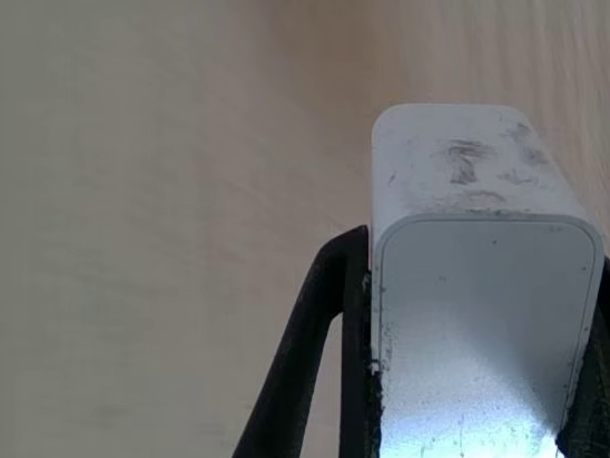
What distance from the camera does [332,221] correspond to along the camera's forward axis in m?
0.191

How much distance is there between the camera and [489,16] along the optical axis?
19.2 cm

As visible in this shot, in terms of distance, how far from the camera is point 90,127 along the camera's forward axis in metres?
0.204

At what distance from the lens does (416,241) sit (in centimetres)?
9.1

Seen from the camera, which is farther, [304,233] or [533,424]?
[304,233]

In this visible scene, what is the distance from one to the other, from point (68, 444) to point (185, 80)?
9.9 centimetres

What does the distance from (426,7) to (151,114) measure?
0.254 ft

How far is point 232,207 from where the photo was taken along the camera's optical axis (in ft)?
0.641

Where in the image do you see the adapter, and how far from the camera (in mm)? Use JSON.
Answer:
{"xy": [482, 322], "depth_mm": 94}

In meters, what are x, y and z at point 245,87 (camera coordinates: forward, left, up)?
(0.199, 0.015, 0.037)

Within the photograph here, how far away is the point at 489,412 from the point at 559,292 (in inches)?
0.84

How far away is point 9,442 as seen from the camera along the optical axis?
0.644 feet

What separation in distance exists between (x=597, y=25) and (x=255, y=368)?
0.412 feet

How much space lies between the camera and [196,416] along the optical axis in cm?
19.0

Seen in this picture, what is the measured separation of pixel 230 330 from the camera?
0.191 m

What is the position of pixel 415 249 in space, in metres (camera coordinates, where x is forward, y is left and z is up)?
(0.091, -0.014, -0.003)

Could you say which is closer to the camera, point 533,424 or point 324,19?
point 533,424

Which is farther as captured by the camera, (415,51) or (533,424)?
(415,51)
